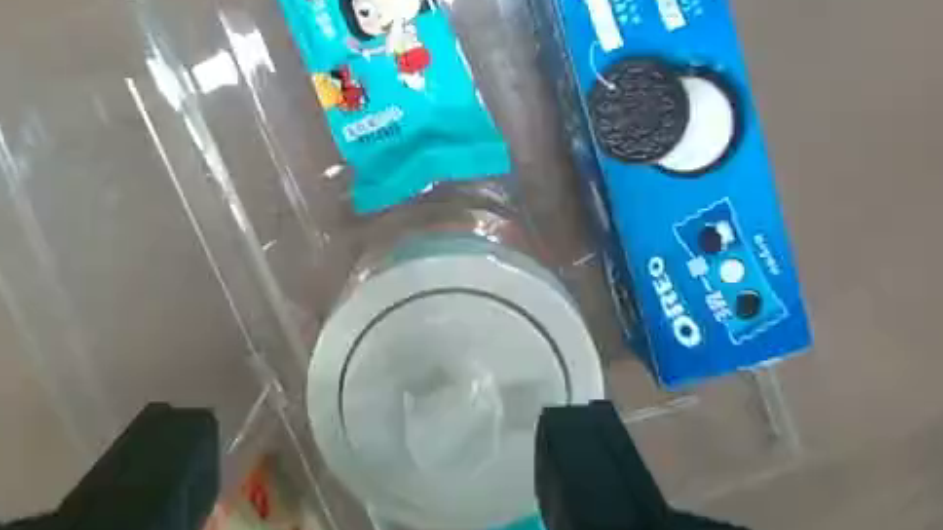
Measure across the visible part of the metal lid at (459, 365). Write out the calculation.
Actual size ≈ 8.1 cm
Edge pixels: (375, 510), (524, 256)
Size in the image = √((524 - 375)² + (510 - 256)²) = 294 px
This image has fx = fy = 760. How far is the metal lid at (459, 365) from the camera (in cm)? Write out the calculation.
Depth = focal length · actual size / size in the image = 760 · 8.1 / 294 = 20.9 cm
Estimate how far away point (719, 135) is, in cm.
27.8
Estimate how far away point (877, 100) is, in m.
0.361
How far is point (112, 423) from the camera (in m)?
0.380
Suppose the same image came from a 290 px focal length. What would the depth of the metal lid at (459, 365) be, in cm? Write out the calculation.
Depth = focal length · actual size / size in the image = 290 · 8.1 / 294 = 8.0 cm
